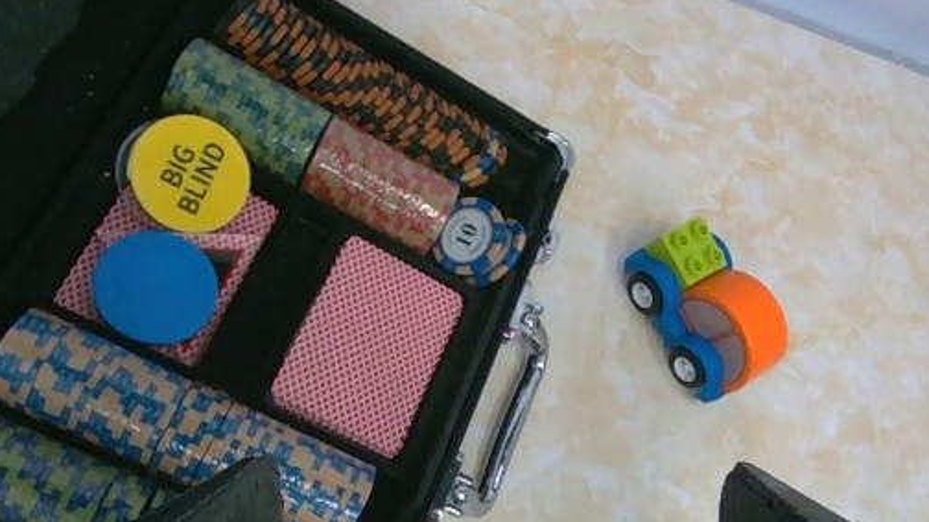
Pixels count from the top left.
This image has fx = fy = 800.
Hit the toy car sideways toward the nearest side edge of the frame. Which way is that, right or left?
Right
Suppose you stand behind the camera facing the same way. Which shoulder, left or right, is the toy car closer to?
Right
